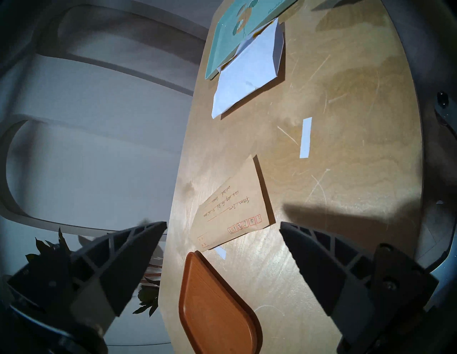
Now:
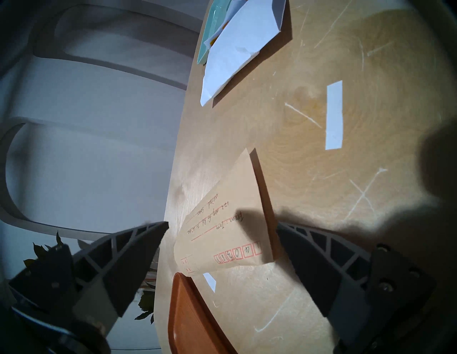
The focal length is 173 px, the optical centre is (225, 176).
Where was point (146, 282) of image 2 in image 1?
[145, 277]
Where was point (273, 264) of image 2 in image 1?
[269, 228]
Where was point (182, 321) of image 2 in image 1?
[193, 293]
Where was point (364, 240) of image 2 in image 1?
[318, 207]
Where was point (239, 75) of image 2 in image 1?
[244, 98]
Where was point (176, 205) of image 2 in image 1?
[184, 200]
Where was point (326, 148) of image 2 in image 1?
[300, 157]
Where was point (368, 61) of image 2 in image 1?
[328, 106]
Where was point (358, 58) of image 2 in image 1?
[323, 103]
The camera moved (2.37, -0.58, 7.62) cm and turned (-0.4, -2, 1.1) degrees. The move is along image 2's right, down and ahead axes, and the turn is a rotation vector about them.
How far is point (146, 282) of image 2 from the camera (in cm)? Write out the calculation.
In image 1: (145, 277)
Lens distortion: too large to triangulate
Depth ≈ 112.7 cm
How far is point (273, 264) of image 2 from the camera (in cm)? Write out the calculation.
In image 1: (269, 228)
Lens distortion: small
Without the rotation = (269, 228) rotated by (0.4, 2, -1.1) degrees = (276, 226)
Parallax in y = 226 - 264 = -38 px
Pixels from centre = 226 - 176 = 50 px
Depth = (focal length · move down - pixels from centre · move ahead) / parallax = (173 · (-0.58) - 50 · 7.62) / (-38) = (-100.34 - 381) / (-38) = -481.34 / (-38) = 12.7 cm
